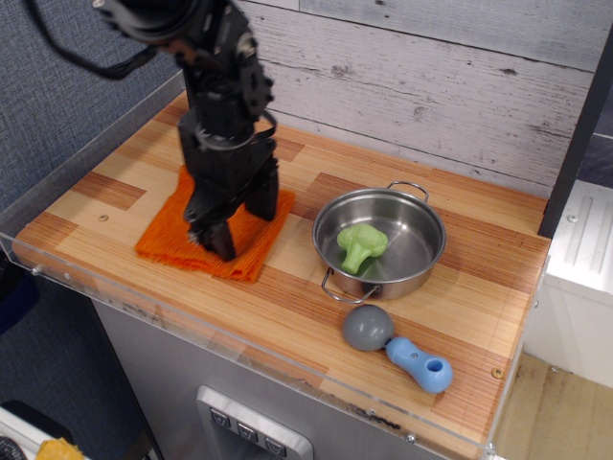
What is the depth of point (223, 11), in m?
0.315
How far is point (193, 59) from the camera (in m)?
0.330
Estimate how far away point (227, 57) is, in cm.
33.1
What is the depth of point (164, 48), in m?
0.320
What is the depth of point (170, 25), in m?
0.273
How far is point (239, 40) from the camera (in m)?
0.341
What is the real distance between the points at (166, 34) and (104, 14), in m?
0.042
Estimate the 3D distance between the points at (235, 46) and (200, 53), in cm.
3.1
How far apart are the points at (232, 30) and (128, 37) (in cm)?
5.7
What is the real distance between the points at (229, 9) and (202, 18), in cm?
2.2
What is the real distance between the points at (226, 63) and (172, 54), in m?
0.030
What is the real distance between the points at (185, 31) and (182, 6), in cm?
2.6
